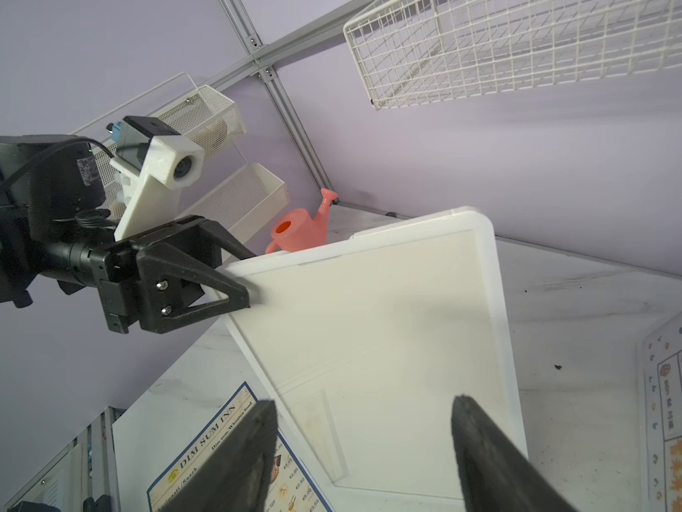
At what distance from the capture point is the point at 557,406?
12.54 inches

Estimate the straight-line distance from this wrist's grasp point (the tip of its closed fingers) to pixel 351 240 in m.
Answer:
0.11

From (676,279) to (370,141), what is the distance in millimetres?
537

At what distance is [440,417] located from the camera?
0.24 m

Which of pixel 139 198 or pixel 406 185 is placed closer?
pixel 139 198

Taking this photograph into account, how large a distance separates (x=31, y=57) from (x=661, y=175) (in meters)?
0.91

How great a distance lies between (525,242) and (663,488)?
13.79 inches

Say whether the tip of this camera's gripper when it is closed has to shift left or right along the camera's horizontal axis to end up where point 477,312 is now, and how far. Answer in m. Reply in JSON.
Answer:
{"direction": "right", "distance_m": 0.082}

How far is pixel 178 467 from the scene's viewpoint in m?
0.50

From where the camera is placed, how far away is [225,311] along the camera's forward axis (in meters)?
0.23

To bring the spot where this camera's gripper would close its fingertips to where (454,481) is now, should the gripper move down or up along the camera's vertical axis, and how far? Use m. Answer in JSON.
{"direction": "down", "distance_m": 0.152}

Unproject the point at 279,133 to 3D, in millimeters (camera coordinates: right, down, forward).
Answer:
(-159, -302, 766)

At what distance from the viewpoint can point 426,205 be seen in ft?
2.07

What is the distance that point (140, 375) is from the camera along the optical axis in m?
0.71

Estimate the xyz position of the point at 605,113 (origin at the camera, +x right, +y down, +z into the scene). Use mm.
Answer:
(309, -155, 310)

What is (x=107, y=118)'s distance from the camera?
0.55m

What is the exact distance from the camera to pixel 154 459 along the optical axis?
53.2 centimetres

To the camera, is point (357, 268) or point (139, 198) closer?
point (357, 268)

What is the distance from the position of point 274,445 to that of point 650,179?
475mm

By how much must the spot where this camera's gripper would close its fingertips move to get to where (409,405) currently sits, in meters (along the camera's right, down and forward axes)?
(0.051, 0.069, 0.147)

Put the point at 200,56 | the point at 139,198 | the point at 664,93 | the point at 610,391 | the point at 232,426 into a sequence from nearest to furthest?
the point at 139,198, the point at 664,93, the point at 610,391, the point at 232,426, the point at 200,56

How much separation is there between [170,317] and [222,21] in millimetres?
656

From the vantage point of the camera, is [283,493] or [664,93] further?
[283,493]

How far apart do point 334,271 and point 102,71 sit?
626 mm

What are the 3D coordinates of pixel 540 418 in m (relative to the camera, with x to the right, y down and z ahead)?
(0.231, 0.175, 0.319)

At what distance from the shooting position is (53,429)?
643 millimetres

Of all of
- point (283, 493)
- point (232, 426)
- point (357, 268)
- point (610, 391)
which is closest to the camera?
point (357, 268)
